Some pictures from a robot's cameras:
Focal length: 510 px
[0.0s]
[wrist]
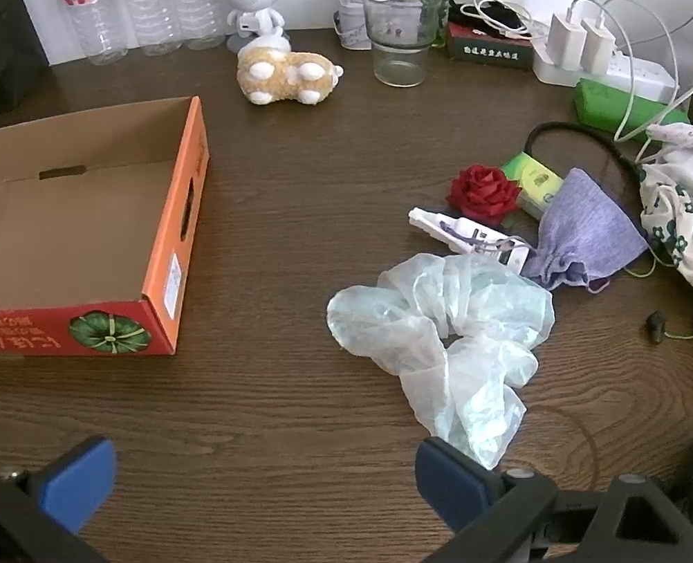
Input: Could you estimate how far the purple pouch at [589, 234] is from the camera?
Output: 0.383m.
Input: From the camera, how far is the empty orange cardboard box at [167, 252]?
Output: 0.335m.
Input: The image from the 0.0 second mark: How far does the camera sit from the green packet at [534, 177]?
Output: 0.446m.
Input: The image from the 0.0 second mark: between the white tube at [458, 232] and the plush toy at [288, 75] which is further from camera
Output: The plush toy.
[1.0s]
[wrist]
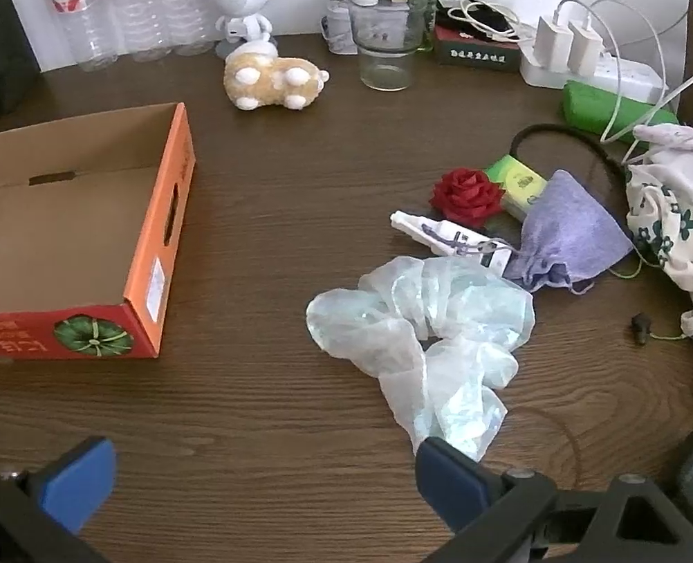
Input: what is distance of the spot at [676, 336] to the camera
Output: 0.376m.
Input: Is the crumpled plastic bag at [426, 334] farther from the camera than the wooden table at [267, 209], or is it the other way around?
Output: The wooden table.
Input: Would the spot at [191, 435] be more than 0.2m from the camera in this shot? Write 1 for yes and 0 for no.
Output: 1
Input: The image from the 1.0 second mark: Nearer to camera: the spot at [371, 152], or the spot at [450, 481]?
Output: The spot at [450, 481].
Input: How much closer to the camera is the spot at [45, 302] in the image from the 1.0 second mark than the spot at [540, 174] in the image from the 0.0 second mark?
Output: 0.065m.
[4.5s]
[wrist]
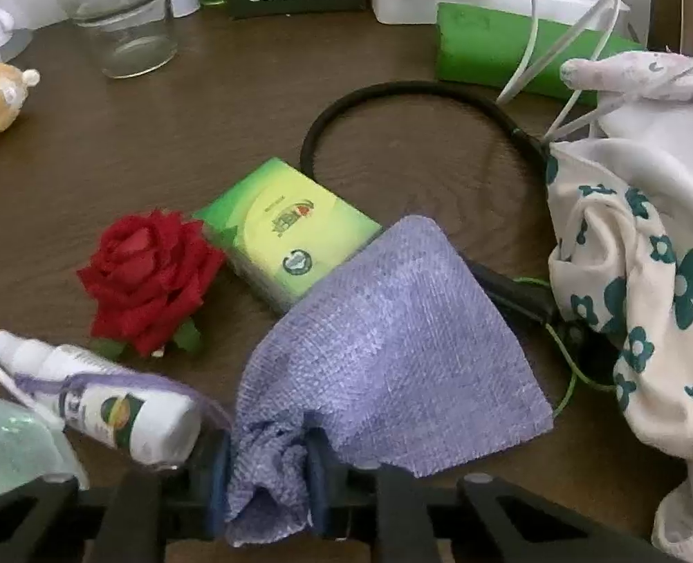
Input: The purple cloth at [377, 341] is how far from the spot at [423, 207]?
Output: 0.116m.
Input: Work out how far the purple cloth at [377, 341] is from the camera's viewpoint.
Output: 0.145m.
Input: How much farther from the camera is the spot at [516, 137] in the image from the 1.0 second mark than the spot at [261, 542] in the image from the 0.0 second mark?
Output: 0.239m.
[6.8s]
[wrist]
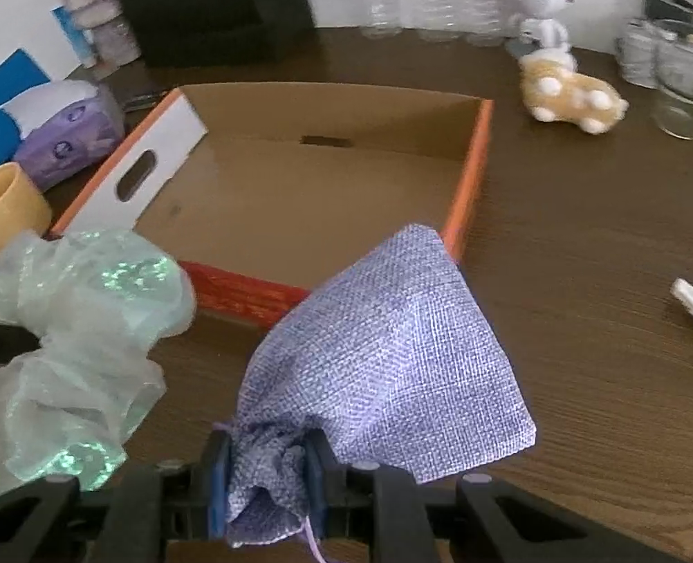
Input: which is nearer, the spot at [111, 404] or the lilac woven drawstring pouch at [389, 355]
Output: The lilac woven drawstring pouch at [389, 355].
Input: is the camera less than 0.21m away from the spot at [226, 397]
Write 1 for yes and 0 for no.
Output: 0
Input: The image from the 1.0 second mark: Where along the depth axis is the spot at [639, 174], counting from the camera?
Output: 0.431m.
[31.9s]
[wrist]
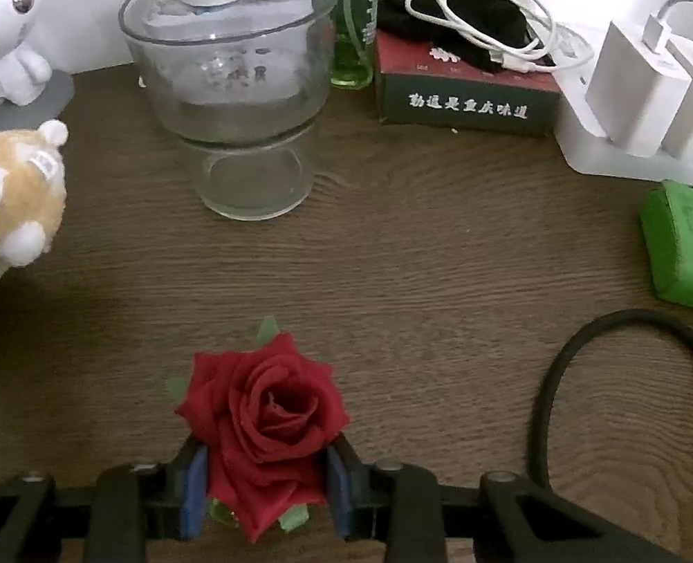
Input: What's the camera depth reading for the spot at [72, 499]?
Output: 0.079m.
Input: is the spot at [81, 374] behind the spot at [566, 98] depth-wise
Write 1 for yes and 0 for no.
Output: 0
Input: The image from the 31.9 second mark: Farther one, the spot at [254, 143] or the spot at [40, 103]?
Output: The spot at [40, 103].
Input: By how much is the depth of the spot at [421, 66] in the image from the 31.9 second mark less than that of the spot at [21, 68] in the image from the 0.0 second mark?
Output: 0.305m.
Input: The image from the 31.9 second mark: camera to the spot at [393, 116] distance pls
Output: 0.290m.
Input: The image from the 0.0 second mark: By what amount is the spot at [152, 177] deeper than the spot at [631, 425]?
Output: 0.141m.
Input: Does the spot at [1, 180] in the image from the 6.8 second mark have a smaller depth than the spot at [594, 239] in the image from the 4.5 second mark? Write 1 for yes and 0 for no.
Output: 0
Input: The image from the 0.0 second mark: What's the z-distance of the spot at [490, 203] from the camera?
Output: 0.418m.
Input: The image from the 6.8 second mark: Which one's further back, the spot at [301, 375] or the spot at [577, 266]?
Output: The spot at [577, 266].
